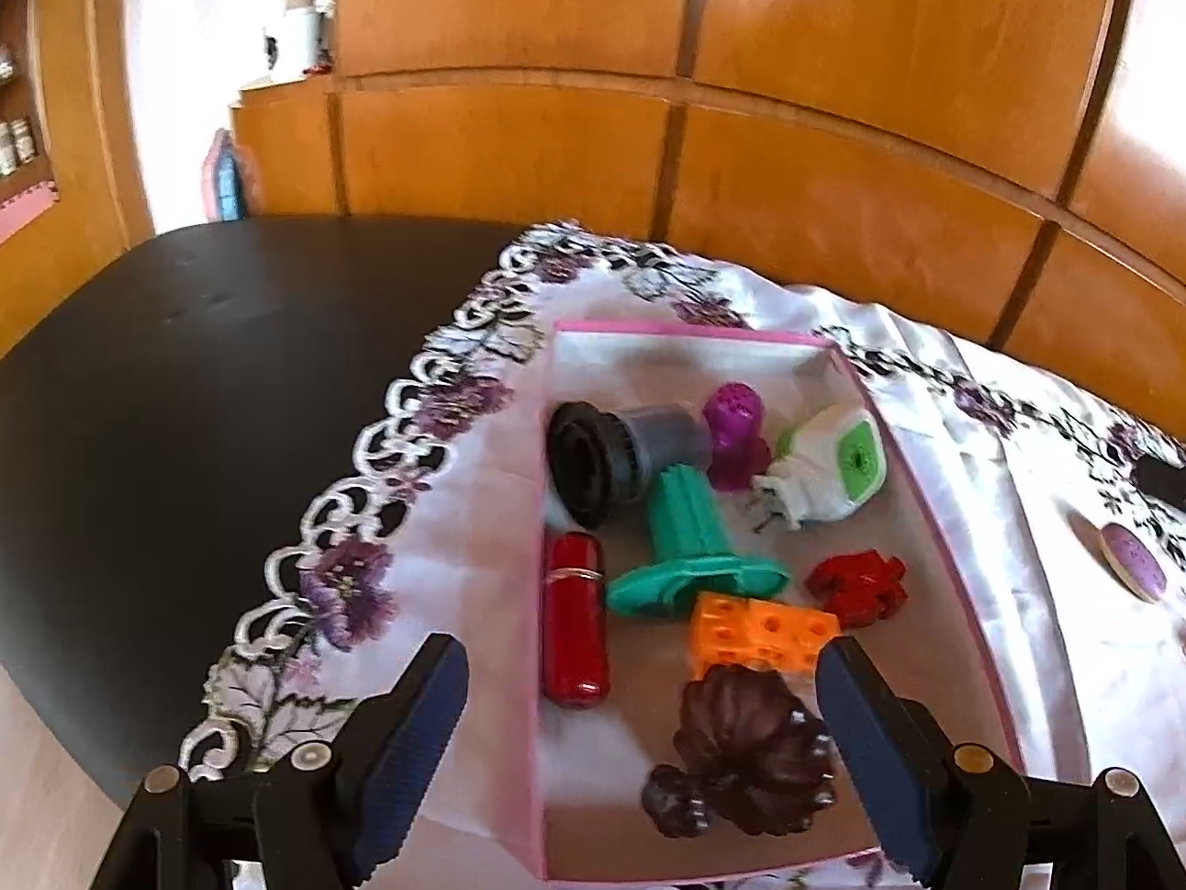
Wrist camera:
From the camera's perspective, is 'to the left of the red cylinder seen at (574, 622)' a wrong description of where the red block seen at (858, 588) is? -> yes
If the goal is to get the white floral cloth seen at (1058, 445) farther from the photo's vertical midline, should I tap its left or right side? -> left
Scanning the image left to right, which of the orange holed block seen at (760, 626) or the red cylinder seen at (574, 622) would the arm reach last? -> the orange holed block
